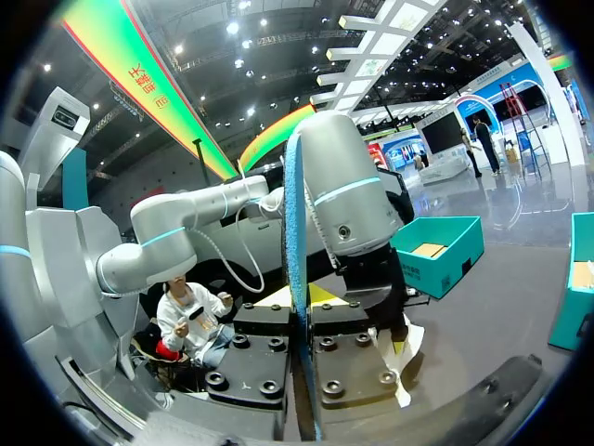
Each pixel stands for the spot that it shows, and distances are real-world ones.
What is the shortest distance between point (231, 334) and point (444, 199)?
443.6 cm

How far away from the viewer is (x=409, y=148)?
6.55 metres

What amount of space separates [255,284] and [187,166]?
497.8 centimetres

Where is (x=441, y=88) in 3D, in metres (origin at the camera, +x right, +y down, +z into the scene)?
(6.900, -6.171, 6.351)

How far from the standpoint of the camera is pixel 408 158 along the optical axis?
21.608 ft

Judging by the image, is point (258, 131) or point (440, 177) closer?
point (440, 177)

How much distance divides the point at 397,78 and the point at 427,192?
540.3 cm

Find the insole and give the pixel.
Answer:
[297,214]

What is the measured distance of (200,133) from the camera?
521.8 centimetres

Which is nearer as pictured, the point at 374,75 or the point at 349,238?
the point at 349,238

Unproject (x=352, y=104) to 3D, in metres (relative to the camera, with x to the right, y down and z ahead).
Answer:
(2.027, -4.357, 6.798)

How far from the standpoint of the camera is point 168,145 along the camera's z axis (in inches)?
210.33

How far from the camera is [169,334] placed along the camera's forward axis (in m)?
0.88

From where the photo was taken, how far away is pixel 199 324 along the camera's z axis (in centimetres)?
106.9

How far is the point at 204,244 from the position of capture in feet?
8.12

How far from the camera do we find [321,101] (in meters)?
6.42

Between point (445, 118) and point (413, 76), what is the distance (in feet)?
9.98

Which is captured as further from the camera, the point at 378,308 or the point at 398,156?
the point at 398,156
